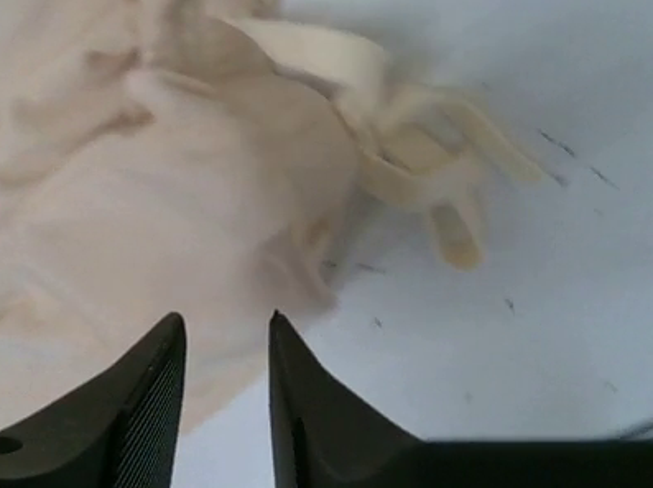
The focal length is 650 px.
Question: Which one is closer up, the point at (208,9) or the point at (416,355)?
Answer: The point at (208,9).

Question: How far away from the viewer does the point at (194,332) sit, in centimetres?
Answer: Approximately 21.5 centimeters.

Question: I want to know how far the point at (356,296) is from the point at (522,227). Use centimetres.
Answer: Approximately 6.7 centimeters.

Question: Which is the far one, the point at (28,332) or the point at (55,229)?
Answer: The point at (28,332).

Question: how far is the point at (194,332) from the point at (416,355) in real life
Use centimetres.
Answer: Approximately 10.2 centimeters.

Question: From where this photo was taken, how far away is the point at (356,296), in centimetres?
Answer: Approximately 25.9 centimeters.

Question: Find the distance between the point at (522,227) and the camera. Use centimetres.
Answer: Approximately 24.0 centimeters.

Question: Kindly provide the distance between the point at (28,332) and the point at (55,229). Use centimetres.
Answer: Approximately 7.1 centimeters.

